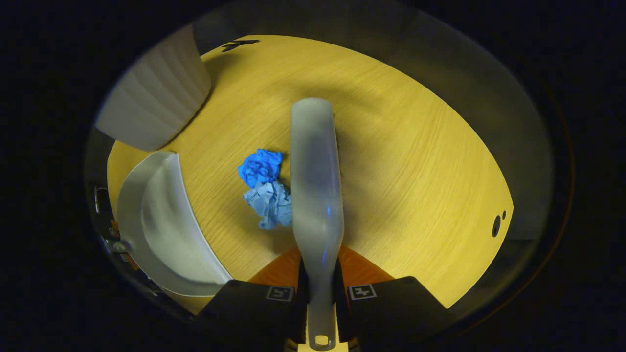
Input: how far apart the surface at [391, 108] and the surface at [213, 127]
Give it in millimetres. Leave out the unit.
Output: 247
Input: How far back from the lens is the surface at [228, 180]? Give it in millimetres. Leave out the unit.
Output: 158
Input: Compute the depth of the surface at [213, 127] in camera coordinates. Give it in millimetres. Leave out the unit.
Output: 173
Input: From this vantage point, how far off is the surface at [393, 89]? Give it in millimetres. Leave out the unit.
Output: 183
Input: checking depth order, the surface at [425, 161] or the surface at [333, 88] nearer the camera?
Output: surface at [425, 161]
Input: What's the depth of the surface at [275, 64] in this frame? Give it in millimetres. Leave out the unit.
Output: 202
